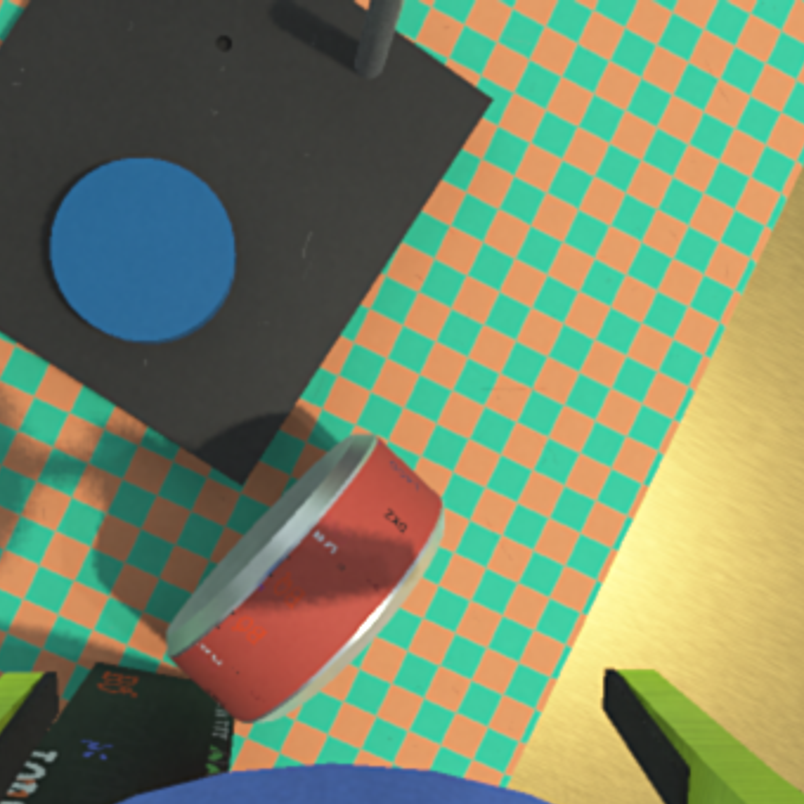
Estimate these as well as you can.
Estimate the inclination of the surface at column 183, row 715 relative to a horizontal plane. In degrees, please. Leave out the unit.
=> 90
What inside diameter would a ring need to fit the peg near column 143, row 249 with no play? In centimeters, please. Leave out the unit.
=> 5.4
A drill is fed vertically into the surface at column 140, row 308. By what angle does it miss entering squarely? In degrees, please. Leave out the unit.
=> 0
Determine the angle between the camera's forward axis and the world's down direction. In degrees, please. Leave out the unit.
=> 9
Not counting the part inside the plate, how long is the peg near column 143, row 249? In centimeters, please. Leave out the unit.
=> 1.1
